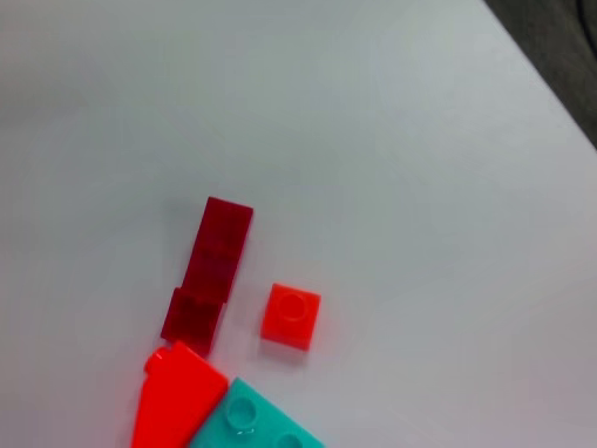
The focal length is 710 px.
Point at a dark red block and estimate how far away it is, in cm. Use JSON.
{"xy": [223, 228], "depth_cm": 22.9}
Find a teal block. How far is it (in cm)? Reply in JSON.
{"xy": [244, 419], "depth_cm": 20.1}
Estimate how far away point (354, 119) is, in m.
0.260
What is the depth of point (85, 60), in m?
0.277
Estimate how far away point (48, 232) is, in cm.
24.1
